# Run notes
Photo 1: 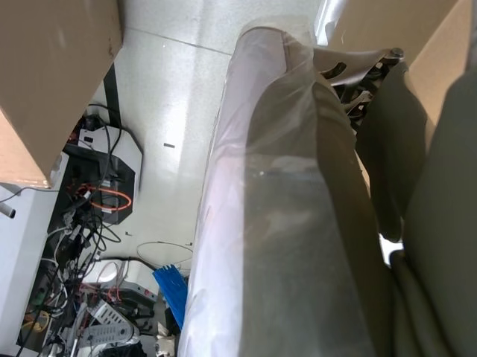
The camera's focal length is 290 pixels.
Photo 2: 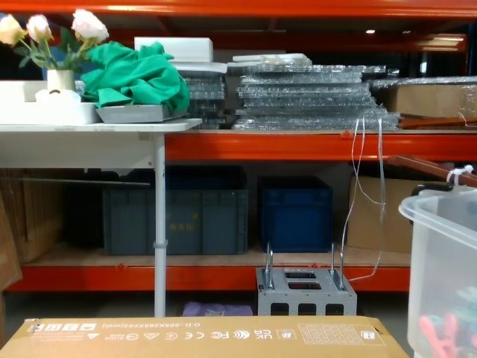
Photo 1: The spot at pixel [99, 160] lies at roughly 876 millimeters from the camera.
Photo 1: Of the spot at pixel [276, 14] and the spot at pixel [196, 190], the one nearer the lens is the spot at pixel [276, 14].
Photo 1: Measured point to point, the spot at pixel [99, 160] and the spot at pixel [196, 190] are 485 millimeters apart.
